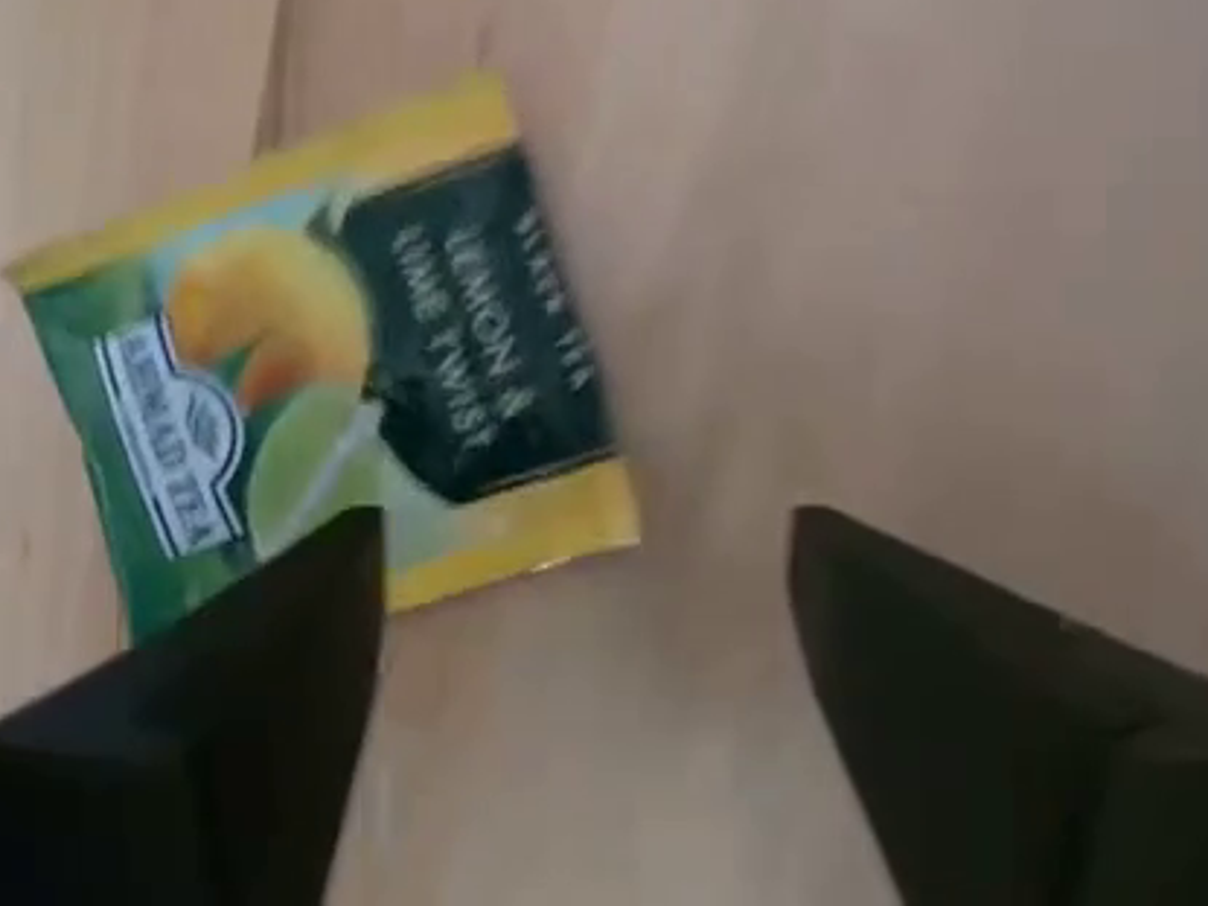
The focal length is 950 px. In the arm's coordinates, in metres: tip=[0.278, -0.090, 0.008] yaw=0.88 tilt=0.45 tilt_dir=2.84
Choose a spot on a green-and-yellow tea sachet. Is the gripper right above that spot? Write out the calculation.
Green-and-yellow tea sachet: at (315, 348)
Where the gripper would land: (604, 544)
Error right in the picture ~ -0.039 m
Error up in the picture ~ 0.026 m
Picture right, in the arm's axes = (cos(yaw), sin(yaw)) = (cos(0.88), sin(0.88)) = (0.637, 0.771)
Picture up, in the arm's axes = (-sin(yaw), cos(yaw)) = (-0.771, 0.637)
Move = error right * picture right + error up * picture up = -0.039 * (0.637, 0.771) + 0.026 * (-0.771, 0.637) = (-0.045, -0.014) m
Target = tip + move = (0.278, -0.090) + (-0.045, -0.014) = (0.233, -0.104) m
Length of the move = sqrt((-0.045)**2 + (-0.014)**2) = 0.047 m
Lined up (within 0.02 m)? 0.047 >= 0.02, so no
